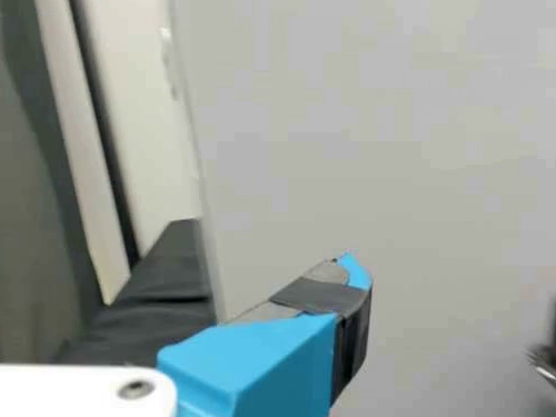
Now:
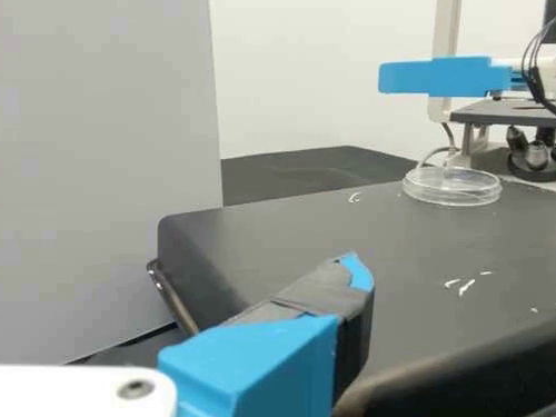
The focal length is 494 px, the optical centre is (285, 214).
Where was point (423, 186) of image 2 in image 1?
out of view
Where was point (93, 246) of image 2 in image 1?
[461, 320]
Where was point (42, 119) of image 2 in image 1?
[418, 155]
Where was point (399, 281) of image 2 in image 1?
out of view
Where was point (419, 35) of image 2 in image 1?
out of view
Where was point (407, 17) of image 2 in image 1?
out of view
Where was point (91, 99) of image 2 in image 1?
[477, 124]
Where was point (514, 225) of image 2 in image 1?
out of view
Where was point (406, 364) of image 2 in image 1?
out of view
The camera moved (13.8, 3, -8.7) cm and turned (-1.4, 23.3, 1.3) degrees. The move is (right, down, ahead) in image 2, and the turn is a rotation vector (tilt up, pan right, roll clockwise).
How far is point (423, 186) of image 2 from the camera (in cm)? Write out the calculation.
Same point in image 1: out of view, so can't triangulate
Depth ≈ 46.5 cm
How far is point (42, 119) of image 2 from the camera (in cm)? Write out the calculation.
Same point in image 1: (418, 155)
Lens distortion: small
Without the rotation = (418, 155) rotated by (1.4, -23.3, -1.3) degrees = (212, 143)
Parallax in x = 212 - 42 = 170 px
Pixels from centre = 212 - 285 = -73 px
Depth = (focal length × move right - pixels from centre × move ahead) / parallax = (494 × 13.8 - (-73) × (-8.7)) / 170 = (6817.2 - 635.1) / 170 = 6182.1 / 170 = 36.4 cm
